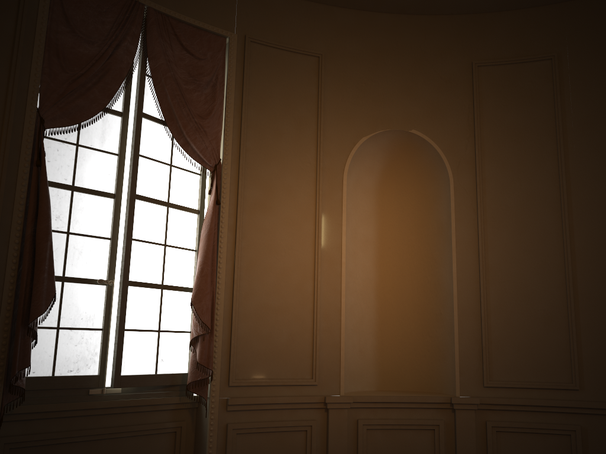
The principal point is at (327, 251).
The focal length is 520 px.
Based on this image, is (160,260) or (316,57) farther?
(316,57)

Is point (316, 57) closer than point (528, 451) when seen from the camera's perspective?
No

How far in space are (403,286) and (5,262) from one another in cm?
311

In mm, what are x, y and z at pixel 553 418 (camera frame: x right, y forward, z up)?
(1744, 4053, -1296)

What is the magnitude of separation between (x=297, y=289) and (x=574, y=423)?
7.73 ft

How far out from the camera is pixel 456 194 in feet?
14.7

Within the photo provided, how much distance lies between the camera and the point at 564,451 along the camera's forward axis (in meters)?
3.99

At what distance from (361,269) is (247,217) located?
1.21m

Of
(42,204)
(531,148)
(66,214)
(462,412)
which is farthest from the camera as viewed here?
(531,148)

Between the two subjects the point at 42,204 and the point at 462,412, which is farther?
the point at 462,412

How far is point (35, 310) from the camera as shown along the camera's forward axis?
295 cm

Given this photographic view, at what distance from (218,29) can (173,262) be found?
1.90 metres

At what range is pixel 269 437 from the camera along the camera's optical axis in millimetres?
3907

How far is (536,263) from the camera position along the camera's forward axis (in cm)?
428

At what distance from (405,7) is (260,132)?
5.89 ft

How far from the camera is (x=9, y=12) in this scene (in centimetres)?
314

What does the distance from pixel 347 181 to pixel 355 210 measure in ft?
0.97

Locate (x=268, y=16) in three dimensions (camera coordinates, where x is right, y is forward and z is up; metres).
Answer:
(-0.50, 4.45, 2.00)

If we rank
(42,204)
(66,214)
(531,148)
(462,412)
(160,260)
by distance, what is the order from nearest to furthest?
(42,204)
(66,214)
(160,260)
(462,412)
(531,148)

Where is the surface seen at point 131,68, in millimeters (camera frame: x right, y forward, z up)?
(-1403, 3754, 1306)

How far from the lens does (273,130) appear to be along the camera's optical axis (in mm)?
4310

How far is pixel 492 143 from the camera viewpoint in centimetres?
453

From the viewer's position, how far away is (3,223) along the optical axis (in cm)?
302
